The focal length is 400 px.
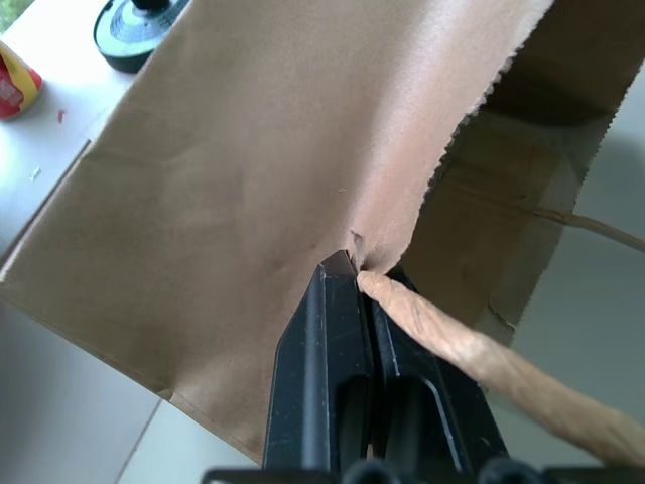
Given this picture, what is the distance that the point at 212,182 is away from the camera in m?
0.12

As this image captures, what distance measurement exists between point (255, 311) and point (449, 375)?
61 millimetres

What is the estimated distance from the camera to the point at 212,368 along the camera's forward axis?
0.10 metres

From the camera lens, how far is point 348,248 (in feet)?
0.32

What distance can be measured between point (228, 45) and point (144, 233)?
0.07 metres

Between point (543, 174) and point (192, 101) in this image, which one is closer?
point (192, 101)

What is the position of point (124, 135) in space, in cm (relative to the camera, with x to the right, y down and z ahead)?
(-5.8, -3.2, 11.7)

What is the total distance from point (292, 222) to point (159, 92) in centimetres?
5.9

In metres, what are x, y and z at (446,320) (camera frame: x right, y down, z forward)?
(0.020, 0.012, 0.063)

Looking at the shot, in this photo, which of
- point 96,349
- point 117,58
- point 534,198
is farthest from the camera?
point 117,58

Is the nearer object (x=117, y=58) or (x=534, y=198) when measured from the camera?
(x=534, y=198)

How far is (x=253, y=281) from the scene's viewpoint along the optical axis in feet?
0.36

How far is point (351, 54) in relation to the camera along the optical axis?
4.67 inches

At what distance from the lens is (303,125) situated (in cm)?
12.0

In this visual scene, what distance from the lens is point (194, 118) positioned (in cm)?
12.3

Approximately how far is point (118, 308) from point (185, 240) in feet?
0.08

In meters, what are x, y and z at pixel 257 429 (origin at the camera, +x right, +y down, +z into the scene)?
(-0.016, 0.046, 0.100)

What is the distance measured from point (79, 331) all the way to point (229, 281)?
4.0cm

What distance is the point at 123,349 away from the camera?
10.3 cm

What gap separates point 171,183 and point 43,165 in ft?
0.92

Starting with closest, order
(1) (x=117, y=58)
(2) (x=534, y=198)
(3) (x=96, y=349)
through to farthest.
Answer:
(3) (x=96, y=349) < (2) (x=534, y=198) < (1) (x=117, y=58)

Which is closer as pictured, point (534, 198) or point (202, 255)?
point (202, 255)

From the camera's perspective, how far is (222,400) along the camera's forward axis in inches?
4.02
